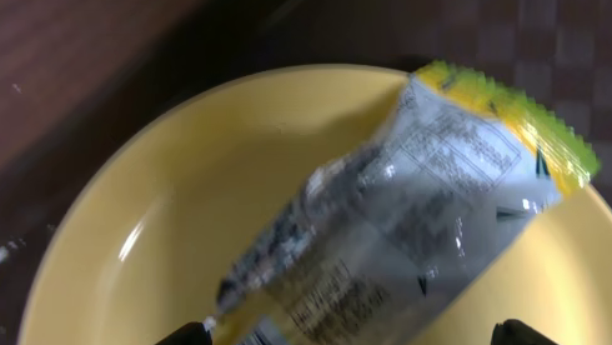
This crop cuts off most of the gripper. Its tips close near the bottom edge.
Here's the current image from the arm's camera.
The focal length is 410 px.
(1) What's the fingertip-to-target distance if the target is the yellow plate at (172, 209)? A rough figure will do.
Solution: 8 centimetres
